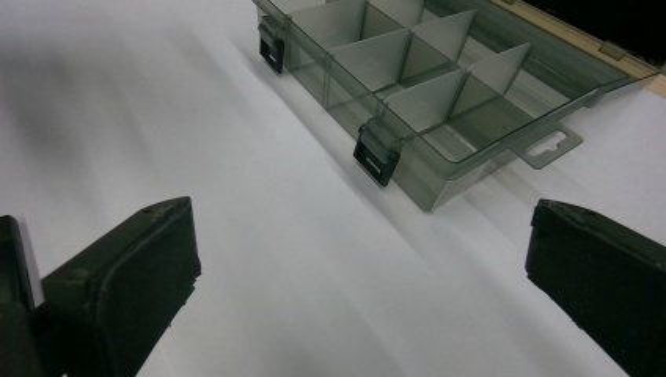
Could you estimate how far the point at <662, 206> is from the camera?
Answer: 0.199 metres
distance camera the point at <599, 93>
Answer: 0.206 metres
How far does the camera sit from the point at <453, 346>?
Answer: 0.141 metres
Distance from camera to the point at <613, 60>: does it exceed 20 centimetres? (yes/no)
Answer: yes
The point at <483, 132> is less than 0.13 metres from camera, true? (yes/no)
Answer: no
